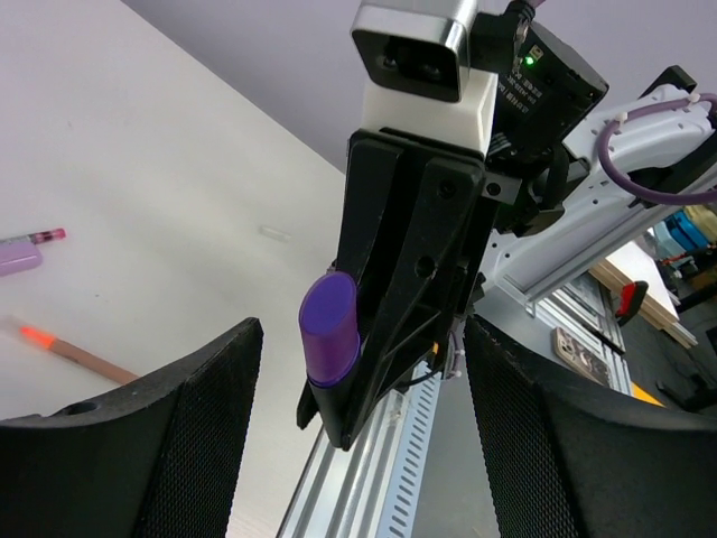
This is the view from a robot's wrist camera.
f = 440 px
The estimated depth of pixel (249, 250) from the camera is 54.0 cm.
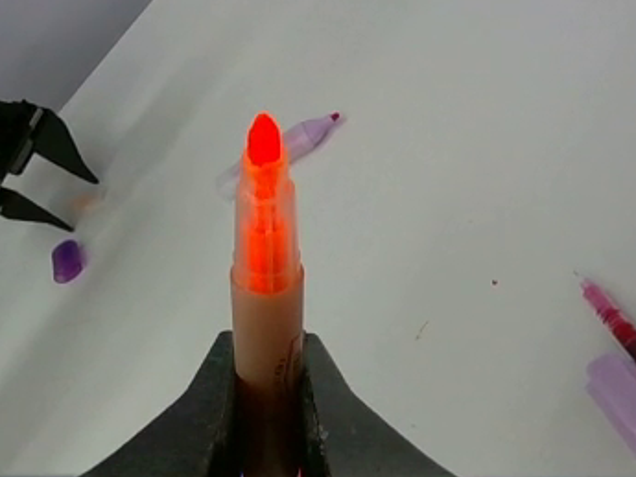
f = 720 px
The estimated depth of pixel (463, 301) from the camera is 38.8 cm.
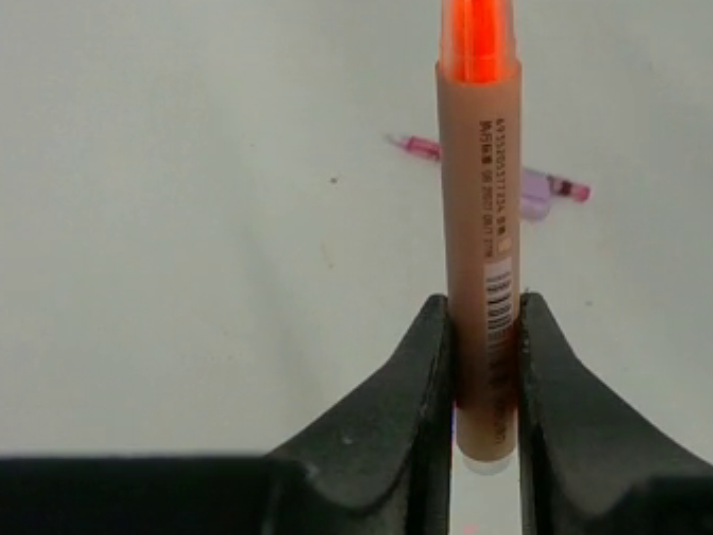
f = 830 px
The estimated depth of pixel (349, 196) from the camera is 41.6 cm.
